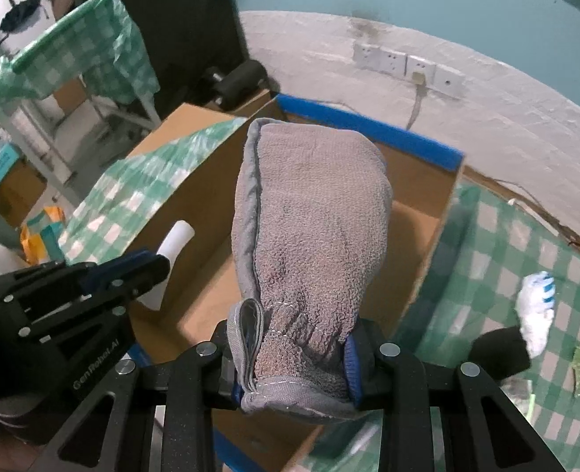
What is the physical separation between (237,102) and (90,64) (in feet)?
1.88

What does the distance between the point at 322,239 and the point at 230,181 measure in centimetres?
21.3

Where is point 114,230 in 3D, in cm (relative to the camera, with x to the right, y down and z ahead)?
(-29.7, -0.7, 39.6)

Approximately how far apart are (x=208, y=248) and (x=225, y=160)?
10.8 centimetres

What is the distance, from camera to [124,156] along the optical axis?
107.1 centimetres

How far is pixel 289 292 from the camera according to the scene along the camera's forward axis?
10.5 centimetres

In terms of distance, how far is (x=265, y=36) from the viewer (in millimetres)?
824

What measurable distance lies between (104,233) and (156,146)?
191mm

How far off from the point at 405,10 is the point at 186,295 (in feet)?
2.55

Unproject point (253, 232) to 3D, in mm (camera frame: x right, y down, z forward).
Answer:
(-17, -2, 127)

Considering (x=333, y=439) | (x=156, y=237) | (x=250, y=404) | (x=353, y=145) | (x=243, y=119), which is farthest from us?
(x=243, y=119)

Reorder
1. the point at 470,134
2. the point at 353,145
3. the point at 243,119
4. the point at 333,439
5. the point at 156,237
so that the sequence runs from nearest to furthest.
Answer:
the point at 353,145, the point at 333,439, the point at 156,237, the point at 243,119, the point at 470,134

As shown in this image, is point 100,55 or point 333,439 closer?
point 333,439

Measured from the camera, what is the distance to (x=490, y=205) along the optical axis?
27.6 centimetres

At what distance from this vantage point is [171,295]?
303 mm

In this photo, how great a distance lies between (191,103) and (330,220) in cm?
100.1

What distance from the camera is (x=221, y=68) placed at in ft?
2.98

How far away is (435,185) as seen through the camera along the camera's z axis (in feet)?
0.83

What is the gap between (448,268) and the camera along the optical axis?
0.851 feet

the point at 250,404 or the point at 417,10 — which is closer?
the point at 250,404

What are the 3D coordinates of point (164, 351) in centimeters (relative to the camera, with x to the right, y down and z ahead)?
(-12.7, 11.7, 23.9)

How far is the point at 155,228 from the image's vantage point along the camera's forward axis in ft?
0.81

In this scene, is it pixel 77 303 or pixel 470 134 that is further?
pixel 470 134
